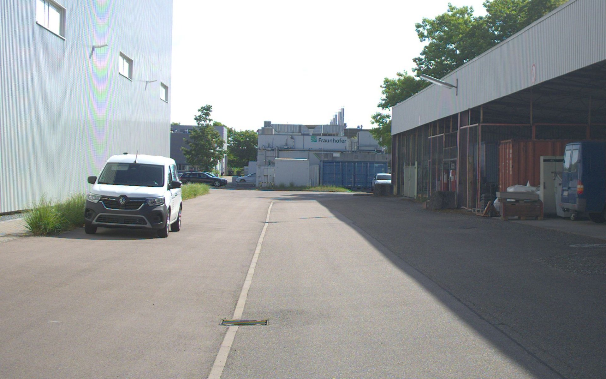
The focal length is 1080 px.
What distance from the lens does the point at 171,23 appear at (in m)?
63.3

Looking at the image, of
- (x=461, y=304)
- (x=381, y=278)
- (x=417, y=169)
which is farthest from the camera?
(x=417, y=169)

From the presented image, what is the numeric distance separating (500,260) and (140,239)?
25.9 feet

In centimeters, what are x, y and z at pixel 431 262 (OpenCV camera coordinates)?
(221, 128, 1825)

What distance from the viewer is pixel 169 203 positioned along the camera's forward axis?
76.7ft

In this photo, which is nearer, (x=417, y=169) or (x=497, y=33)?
(x=417, y=169)

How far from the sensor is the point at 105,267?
16642 mm

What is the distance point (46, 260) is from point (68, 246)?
113 inches

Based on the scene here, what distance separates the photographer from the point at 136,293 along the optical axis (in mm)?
13443

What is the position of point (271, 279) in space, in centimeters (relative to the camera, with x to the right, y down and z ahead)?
(-44, 137, 1602)

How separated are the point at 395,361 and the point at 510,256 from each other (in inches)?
432

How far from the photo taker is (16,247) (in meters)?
19.2

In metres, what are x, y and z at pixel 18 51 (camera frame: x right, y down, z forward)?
(-7.44, -3.49, 28.48)

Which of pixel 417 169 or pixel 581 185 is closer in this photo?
pixel 581 185

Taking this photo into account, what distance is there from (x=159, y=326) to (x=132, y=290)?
121 inches

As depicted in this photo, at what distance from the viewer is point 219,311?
12347 mm

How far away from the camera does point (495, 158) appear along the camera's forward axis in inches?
1926

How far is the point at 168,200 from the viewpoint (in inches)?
923

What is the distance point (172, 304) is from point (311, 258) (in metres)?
6.93

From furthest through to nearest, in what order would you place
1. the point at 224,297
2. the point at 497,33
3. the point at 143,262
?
the point at 497,33
the point at 143,262
the point at 224,297

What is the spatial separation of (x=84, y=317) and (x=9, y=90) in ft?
58.2

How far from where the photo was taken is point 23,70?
2908cm

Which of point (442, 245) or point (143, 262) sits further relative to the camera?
point (442, 245)
